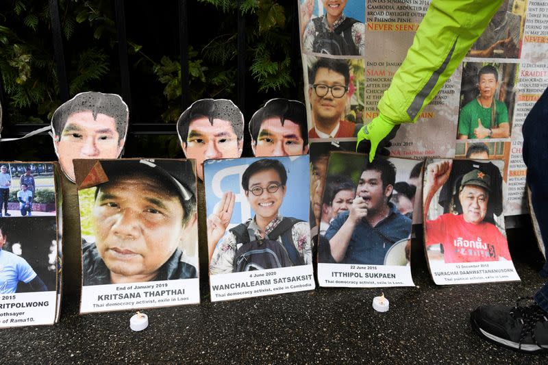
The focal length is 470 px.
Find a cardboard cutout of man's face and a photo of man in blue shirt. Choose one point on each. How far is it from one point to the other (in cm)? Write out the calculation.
Cardboard cutout of man's face: at (89, 129), depth ≈ 129.4 cm
Photo of man in blue shirt: at (369, 220), depth ≈ 140.7 cm
Difference in the image plane ≈ 83.0 cm
Depth difference = 140.7 - 129.4 = 11.3 cm
Total distance = √(difference in the image plane² + depth difference²) = √(83.0² + 11.3²) = 83.8 cm
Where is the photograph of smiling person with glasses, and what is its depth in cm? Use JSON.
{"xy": [263, 226], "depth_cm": 134.4}
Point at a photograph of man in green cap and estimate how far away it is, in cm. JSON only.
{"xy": [465, 224], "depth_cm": 147.3}
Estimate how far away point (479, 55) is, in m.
1.438
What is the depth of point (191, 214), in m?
1.301
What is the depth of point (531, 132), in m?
1.124
